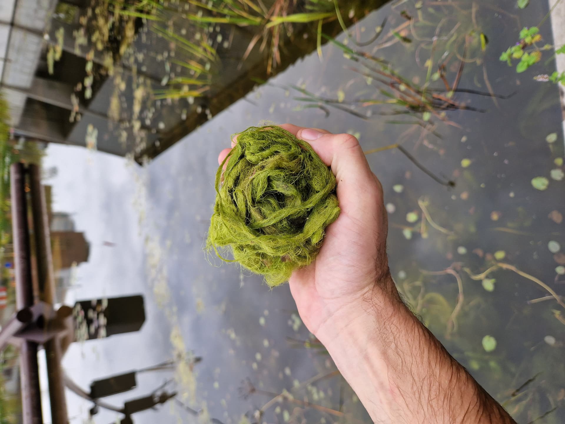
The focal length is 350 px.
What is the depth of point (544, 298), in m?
0.344
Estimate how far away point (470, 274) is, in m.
0.383
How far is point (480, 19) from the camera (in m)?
0.372
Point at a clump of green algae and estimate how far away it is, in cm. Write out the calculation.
Pixel: (272, 203)
Opposite edges: (267, 283), (277, 127)
Apparent size = sqrt((277 - 267)**2 + (283 - 127)**2) = 156 px
Actual size ~ 12.0 cm
Distance = focal length * actual size / apparent size = 350 * 12.0 / 156 = 26.9 cm
